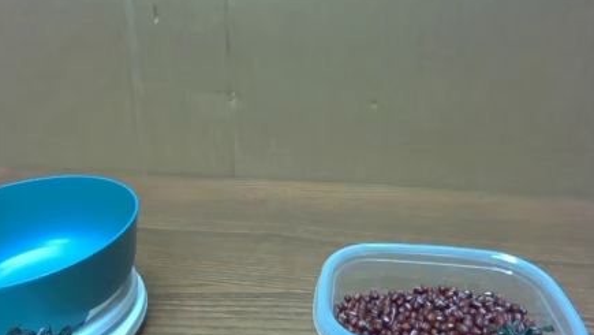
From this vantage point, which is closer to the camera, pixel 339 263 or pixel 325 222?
pixel 339 263

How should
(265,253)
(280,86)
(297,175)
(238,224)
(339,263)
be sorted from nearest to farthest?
1. (339,263)
2. (265,253)
3. (238,224)
4. (280,86)
5. (297,175)

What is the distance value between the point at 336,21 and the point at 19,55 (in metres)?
0.457

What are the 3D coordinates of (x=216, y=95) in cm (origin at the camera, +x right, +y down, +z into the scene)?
(-11.2, -9.9, 61.2)

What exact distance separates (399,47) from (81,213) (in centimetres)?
41.1

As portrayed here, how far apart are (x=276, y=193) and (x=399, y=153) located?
174mm

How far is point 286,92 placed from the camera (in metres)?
0.599

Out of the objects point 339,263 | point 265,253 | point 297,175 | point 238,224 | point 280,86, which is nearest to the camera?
point 339,263

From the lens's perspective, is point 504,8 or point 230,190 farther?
point 230,190

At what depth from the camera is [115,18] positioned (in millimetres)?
594

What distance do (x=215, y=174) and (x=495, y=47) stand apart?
0.404 metres

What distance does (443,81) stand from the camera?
56.8 cm

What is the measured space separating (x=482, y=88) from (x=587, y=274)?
246 millimetres

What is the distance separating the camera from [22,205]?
1.237ft

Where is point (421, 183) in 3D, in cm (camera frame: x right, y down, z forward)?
(17.0, 2.3, 61.8)

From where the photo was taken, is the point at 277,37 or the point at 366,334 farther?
the point at 277,37

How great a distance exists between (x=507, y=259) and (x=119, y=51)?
539mm

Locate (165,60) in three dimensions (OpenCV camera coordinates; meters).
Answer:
(-0.180, -0.145, 0.605)

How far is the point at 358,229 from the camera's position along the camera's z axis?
0.511 m

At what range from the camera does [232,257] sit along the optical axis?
0.455 metres

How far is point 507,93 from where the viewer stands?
1.846ft

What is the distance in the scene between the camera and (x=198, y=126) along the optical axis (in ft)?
2.071

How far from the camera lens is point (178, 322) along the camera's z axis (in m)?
0.363
